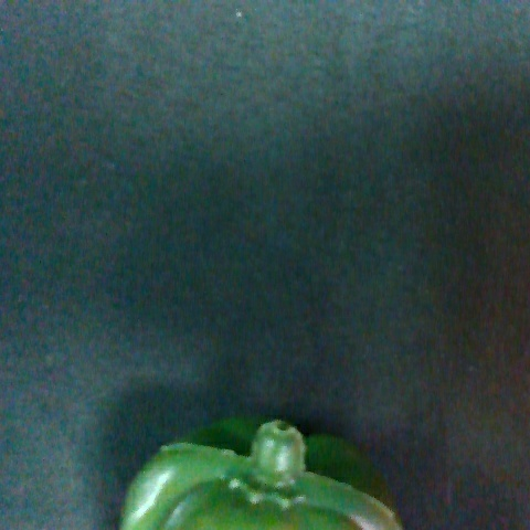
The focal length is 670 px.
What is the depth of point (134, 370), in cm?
14.8
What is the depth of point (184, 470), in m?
0.117
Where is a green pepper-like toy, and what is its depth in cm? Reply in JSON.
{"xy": [261, 487], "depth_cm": 11.2}
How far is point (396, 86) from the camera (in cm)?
14.7
